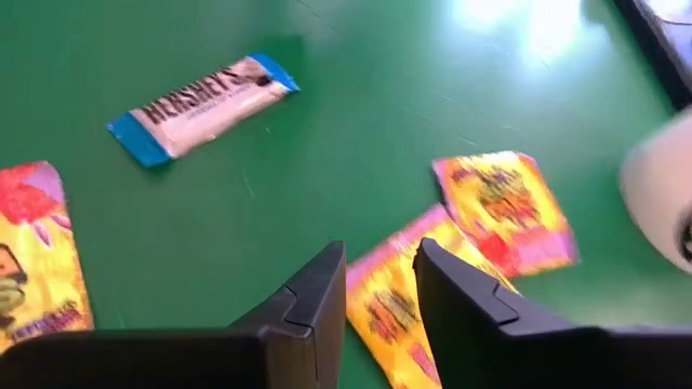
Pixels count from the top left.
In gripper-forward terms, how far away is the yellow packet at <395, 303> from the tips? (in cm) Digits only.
4.2
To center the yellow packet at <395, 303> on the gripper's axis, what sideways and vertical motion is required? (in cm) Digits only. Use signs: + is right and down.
[0.9, 5.0]
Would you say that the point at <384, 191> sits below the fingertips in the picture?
no
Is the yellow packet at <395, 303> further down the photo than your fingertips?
yes
